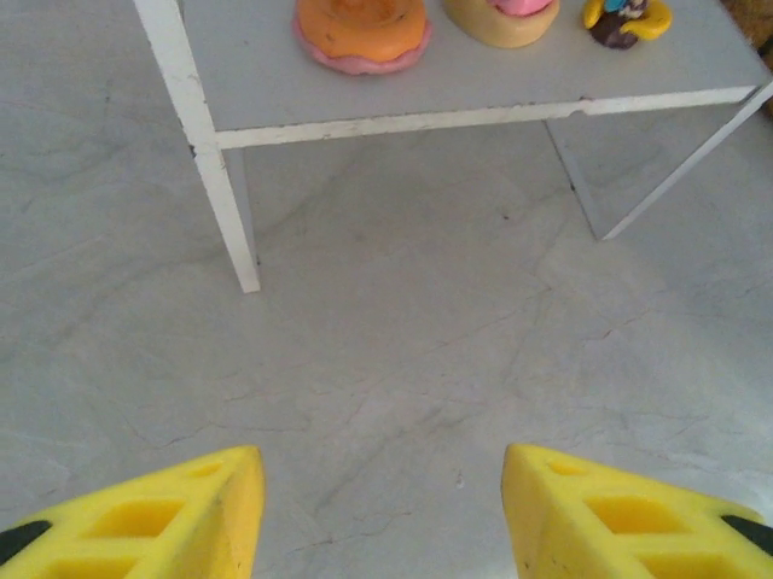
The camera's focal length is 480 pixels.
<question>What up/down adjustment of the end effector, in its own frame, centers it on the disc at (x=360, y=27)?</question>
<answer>up 8.5 cm</answer>
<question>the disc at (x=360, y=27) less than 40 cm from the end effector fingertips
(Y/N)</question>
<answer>Y</answer>
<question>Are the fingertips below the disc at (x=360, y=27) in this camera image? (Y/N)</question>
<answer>Y</answer>
